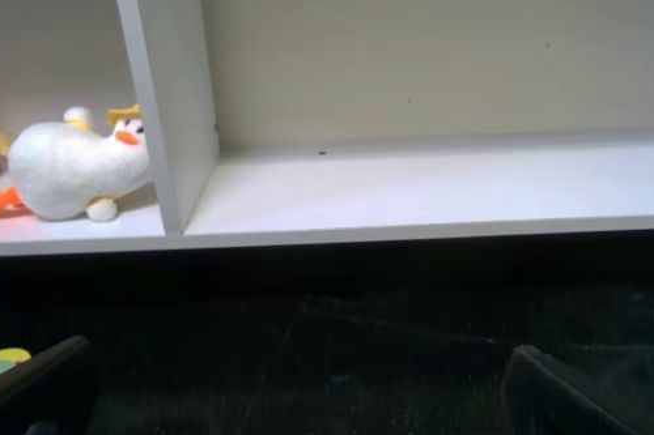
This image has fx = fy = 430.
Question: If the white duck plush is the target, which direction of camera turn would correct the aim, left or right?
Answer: left

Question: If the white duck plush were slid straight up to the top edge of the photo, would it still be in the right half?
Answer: no

